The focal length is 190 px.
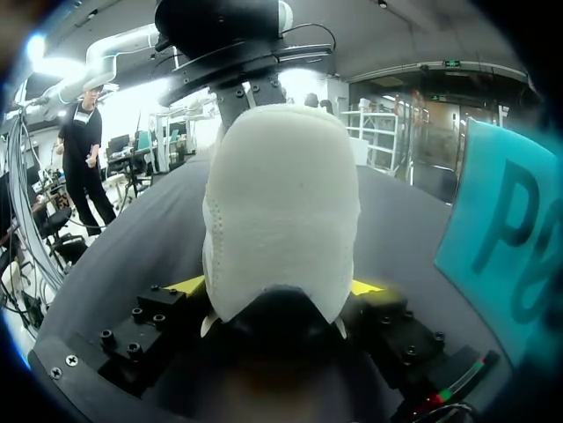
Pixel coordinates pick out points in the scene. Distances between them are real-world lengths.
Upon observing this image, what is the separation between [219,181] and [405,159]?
380.3cm

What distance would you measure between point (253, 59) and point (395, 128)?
3768 millimetres

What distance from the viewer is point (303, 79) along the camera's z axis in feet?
13.488

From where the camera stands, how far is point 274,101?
0.106 m

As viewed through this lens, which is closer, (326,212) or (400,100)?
(326,212)

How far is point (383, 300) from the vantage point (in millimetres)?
68

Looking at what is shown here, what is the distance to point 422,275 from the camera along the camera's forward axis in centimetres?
13.2

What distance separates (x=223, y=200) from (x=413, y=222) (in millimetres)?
286

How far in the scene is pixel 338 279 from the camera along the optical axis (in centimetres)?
7.0

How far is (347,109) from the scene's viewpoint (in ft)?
15.165

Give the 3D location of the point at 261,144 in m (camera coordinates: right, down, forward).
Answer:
(-0.004, -0.022, 0.056)

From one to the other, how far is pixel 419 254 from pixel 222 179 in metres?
0.216

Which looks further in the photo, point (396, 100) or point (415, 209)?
point (396, 100)

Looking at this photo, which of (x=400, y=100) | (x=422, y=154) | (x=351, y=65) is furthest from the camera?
(x=351, y=65)

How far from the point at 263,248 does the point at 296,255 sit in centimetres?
1.1

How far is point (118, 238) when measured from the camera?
0.183 m

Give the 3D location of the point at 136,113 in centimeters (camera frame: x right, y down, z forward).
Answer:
(-303.6, -219.9, 277.4)

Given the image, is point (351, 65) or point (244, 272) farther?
point (351, 65)

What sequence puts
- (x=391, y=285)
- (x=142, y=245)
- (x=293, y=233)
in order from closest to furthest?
(x=293, y=233) → (x=391, y=285) → (x=142, y=245)

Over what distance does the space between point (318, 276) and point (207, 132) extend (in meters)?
4.173

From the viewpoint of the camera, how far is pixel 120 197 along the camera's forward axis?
87.71 inches

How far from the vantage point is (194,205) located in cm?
27.5

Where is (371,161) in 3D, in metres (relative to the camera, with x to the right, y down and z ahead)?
(2.355, -1.270, 3.981)
